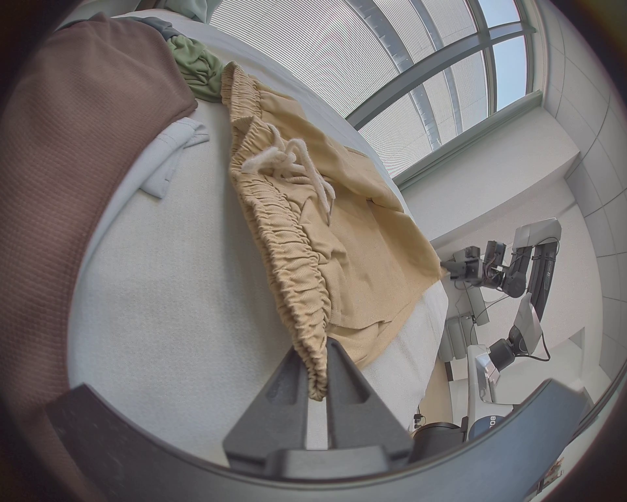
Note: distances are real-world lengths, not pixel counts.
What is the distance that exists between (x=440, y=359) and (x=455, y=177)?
2354 millimetres

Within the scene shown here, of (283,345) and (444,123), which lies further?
(444,123)

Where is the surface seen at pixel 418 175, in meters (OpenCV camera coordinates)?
(1.312, -0.952, 1.786)

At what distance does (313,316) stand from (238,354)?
0.148 ft

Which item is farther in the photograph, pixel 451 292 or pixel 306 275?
pixel 451 292

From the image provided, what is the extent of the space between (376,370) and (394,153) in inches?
80.50

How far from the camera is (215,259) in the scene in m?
0.090

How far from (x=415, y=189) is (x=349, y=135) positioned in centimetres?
166.4

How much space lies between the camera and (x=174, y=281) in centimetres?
6.9

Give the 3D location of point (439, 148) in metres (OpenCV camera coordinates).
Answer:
(1.464, -1.193, 1.472)

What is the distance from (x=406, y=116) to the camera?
116.1 centimetres

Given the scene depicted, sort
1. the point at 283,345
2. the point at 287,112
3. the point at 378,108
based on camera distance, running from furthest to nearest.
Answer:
the point at 378,108, the point at 287,112, the point at 283,345

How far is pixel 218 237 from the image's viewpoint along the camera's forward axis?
9.7 centimetres

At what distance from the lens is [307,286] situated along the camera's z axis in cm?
8.6

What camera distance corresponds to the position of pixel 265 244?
3.43 inches

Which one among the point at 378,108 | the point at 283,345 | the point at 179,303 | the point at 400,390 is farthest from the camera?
the point at 378,108

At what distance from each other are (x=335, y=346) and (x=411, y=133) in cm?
203.4

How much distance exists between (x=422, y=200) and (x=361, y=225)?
211.0 centimetres

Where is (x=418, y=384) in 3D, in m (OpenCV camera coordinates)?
(0.174, 0.220, 0.204)

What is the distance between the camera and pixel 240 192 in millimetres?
96

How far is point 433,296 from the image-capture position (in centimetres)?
52.5

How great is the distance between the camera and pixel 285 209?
0.334ft

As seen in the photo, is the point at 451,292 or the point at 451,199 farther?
the point at 451,292
